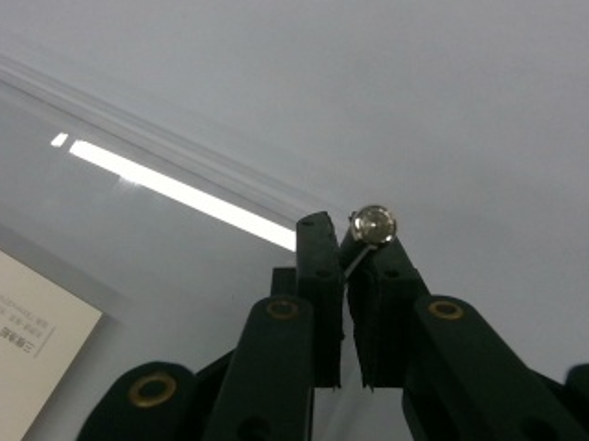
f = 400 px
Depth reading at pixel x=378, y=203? 12.9 centimeters
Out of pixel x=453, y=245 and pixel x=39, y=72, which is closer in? Pixel x=453, y=245
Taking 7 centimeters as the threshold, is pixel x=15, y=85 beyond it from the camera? Yes
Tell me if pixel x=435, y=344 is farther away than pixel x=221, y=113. No
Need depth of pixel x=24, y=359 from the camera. 12.0 centimeters
